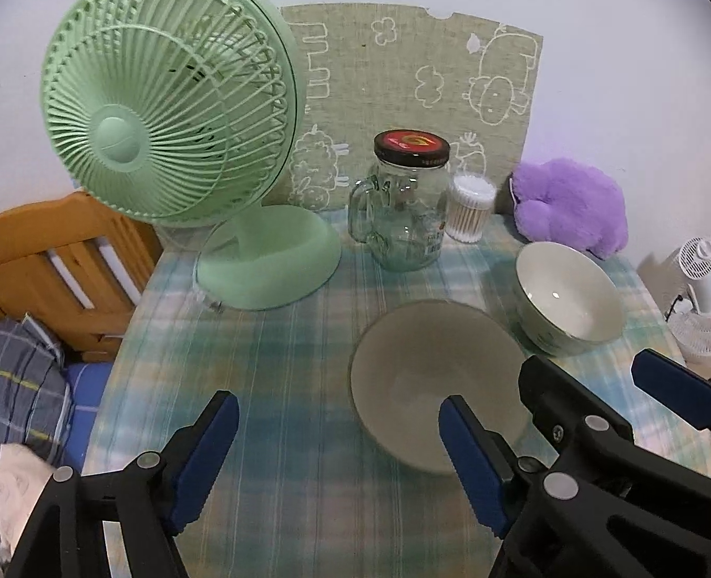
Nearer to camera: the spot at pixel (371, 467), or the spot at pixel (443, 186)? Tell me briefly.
The spot at pixel (371, 467) is nearer the lens.

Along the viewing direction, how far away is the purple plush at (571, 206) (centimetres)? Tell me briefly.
Estimated at 35.0 centimeters.

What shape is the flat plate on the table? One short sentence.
The plate is round.

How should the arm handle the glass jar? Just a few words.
Grip gently, keep it upright.

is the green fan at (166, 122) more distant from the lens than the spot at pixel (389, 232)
No

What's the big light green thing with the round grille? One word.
Fan

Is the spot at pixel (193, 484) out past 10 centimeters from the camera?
No

